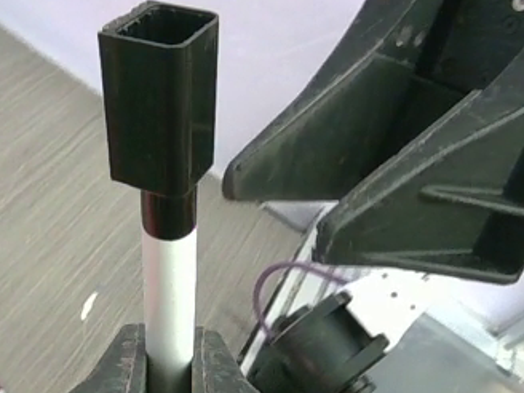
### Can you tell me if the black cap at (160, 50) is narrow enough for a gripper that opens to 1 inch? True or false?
true

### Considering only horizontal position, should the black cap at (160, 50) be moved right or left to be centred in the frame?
right

